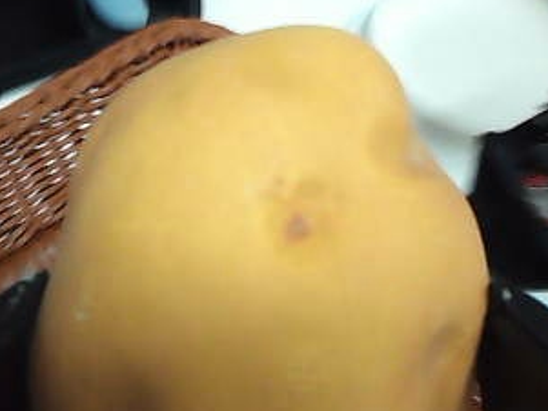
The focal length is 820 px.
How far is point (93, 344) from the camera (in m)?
0.096
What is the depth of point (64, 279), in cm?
10.4
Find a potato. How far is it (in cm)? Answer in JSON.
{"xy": [257, 339], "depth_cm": 9.1}
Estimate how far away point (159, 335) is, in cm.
9.2
